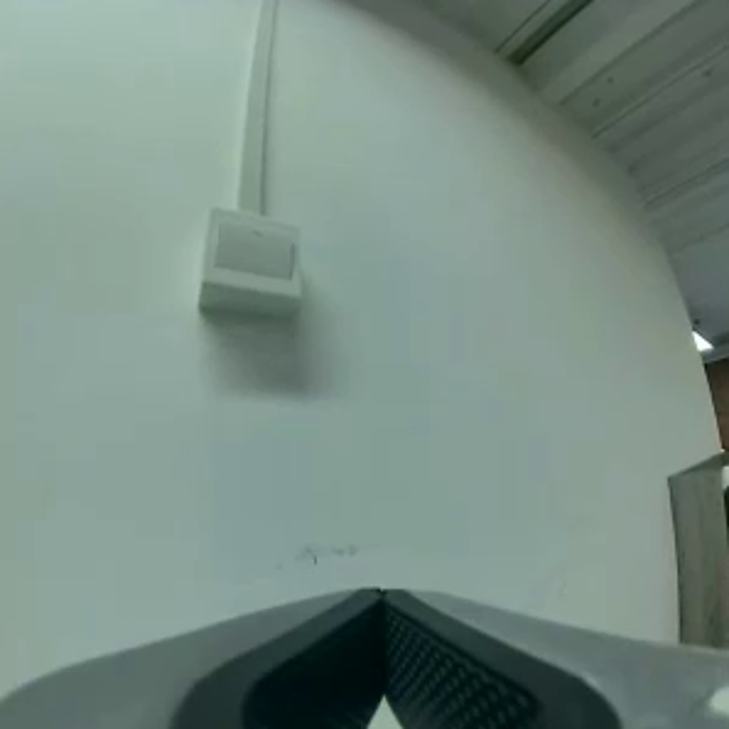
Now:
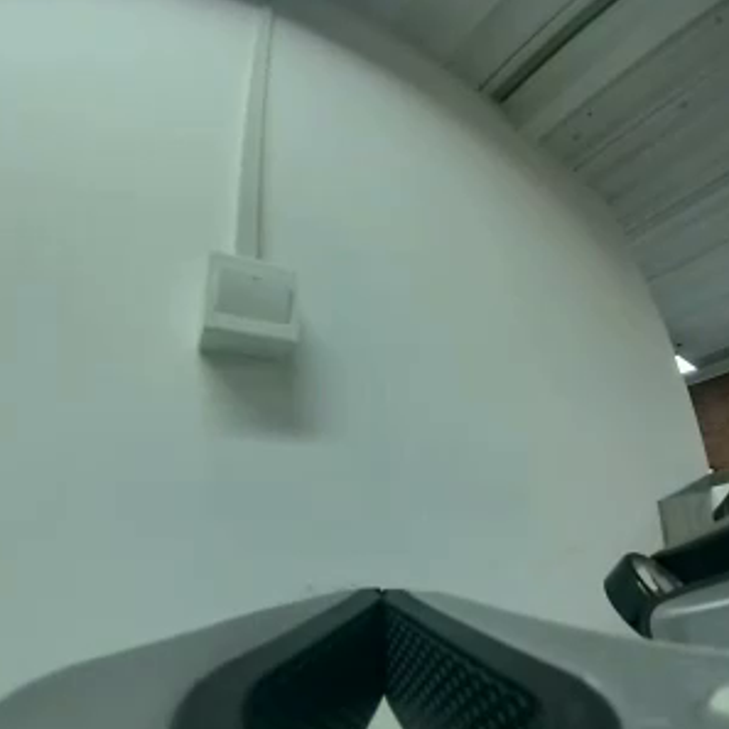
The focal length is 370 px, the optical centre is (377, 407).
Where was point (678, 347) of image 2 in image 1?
[696, 323]
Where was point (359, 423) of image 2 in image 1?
[365, 385]
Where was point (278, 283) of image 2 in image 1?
[281, 238]
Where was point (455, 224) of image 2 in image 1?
[468, 186]
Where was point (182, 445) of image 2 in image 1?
[183, 405]
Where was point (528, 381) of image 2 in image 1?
[542, 349]
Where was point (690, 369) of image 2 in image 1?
[707, 347]
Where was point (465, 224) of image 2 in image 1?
[478, 186]
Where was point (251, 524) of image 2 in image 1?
[253, 485]
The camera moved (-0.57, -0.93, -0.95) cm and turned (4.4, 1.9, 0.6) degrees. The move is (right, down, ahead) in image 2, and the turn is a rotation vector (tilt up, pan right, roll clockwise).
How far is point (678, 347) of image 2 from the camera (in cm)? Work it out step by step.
Same point in image 1: (696, 323)
Lens distortion: too large to triangulate
Depth ≈ 396.0 cm
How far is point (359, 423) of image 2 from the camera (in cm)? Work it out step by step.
Same point in image 1: (365, 385)
Lens distortion: small
Corrected for the turn = (365, 385) rotated by (-4.4, -1.9, -0.6) degrees = (353, 414)
Shift in y = 414 - 423 = -9 px, too small to triangulate
Depth ≈ 38.2 cm
